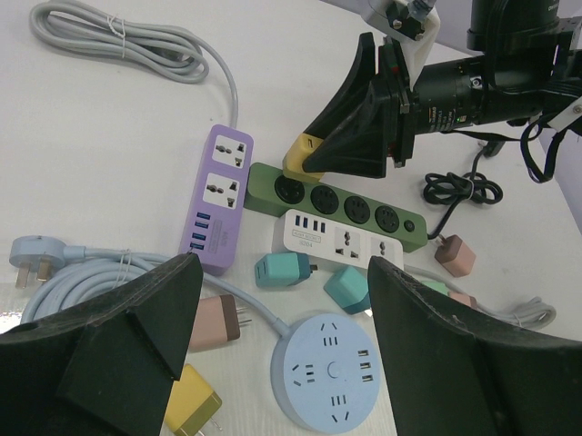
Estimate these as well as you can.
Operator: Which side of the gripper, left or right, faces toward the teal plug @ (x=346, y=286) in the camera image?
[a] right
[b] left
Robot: a
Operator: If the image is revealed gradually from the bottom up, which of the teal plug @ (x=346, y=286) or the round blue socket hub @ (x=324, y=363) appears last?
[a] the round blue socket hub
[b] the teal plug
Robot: b
